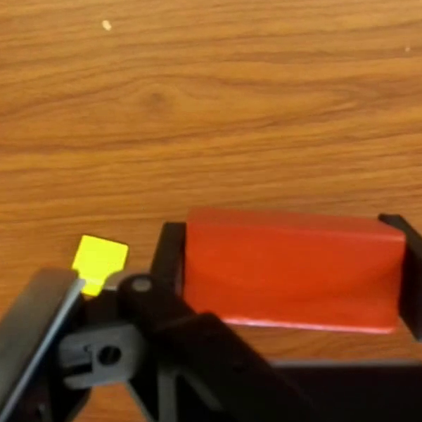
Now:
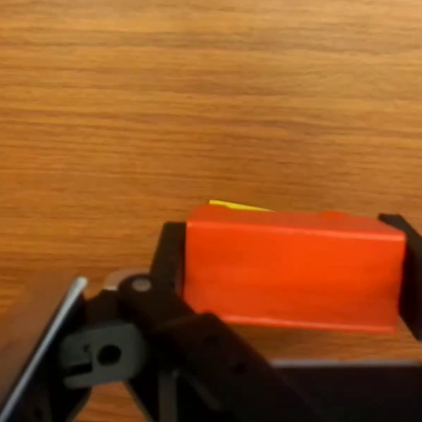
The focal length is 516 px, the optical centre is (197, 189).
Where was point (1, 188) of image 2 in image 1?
hidden
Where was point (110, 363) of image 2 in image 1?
on the gripper
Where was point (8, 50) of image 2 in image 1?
[338, 147]
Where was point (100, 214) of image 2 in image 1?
hidden
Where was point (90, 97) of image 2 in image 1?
[409, 174]
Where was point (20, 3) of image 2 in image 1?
[346, 107]
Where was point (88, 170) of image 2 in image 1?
hidden
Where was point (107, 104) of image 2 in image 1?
out of view
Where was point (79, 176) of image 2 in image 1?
hidden
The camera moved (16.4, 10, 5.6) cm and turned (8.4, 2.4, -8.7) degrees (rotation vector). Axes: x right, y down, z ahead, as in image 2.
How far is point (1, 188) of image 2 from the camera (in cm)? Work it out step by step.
Same point in image 1: hidden, so can't triangulate
Depth ~ 26.3 cm
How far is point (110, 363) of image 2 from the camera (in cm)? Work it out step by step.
Same point in image 1: it moves with the camera, so can't triangulate
Depth ~ 11.4 cm
